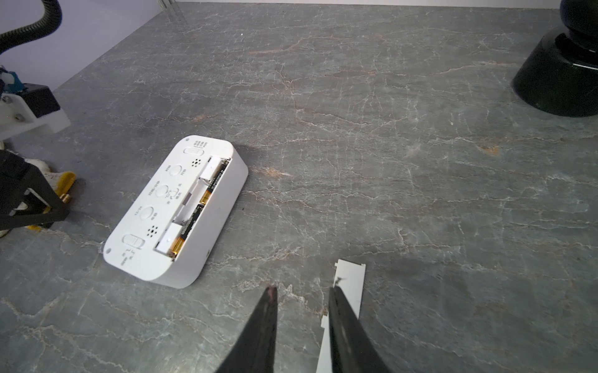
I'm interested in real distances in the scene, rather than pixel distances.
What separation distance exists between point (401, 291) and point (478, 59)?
1.073 ft

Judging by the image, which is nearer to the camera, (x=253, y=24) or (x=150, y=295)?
(x=150, y=295)

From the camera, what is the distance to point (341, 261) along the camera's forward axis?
0.190 m

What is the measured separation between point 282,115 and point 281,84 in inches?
2.75

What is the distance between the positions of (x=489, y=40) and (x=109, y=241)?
53.6 centimetres

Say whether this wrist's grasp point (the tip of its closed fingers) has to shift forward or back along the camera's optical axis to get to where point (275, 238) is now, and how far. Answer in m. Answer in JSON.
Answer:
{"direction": "forward", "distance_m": 0.118}

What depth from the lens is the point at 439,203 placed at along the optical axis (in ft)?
0.672

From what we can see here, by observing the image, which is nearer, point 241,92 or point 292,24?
point 241,92

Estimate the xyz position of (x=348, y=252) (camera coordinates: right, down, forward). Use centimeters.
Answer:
(4.4, 6.2, 19.5)

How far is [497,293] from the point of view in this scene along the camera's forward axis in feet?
0.534

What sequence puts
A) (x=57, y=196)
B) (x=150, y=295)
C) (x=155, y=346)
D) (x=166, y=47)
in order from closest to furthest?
(x=155, y=346) → (x=150, y=295) → (x=57, y=196) → (x=166, y=47)

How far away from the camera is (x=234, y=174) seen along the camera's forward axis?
0.741 feet

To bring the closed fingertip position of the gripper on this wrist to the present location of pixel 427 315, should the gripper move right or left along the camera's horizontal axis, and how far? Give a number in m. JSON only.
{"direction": "right", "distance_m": 0.098}

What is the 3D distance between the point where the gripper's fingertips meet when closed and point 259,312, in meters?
0.025

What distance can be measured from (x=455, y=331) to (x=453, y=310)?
0.013 meters

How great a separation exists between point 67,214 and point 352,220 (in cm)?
36.0

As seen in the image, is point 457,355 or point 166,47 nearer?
point 457,355

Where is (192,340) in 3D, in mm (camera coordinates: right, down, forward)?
(-92, 127, 179)

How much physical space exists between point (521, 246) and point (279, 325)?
21.2 centimetres

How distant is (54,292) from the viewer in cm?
22.1

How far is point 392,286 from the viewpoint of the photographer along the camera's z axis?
176 millimetres

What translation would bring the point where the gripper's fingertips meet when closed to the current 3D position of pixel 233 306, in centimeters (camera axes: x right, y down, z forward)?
(-6.0, 5.4, 9.2)

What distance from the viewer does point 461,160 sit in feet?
0.736

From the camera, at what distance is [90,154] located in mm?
329

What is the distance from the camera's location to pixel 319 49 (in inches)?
14.72

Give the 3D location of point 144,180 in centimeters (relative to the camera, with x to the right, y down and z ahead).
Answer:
(-21.1, -0.1, 28.2)

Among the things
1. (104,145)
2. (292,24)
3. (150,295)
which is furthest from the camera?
(292,24)
